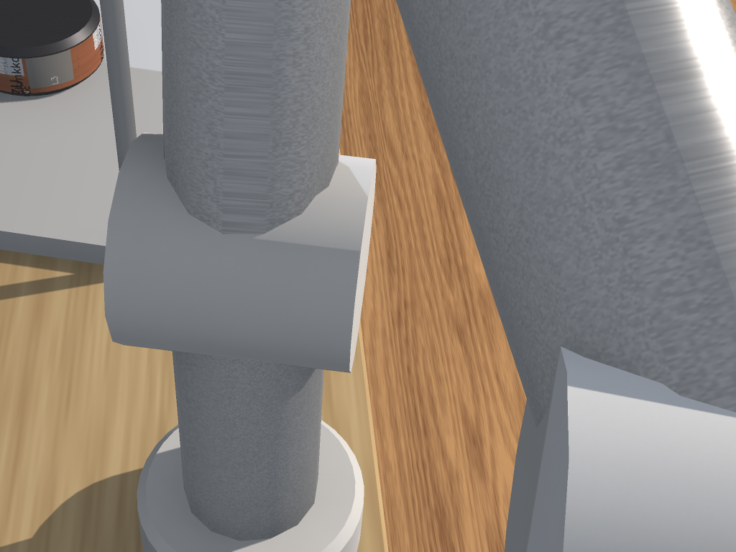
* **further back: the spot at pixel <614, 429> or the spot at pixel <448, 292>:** the spot at pixel <448, 292>
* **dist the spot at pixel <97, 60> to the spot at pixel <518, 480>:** 22.2 in
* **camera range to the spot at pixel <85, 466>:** 21.0 in
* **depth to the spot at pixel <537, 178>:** 7.3 in
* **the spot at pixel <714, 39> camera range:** 7.4 in
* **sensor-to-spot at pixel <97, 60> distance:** 28.3 in
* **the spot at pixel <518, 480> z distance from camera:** 8.6 in
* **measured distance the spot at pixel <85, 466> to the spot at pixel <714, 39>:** 16.2 in
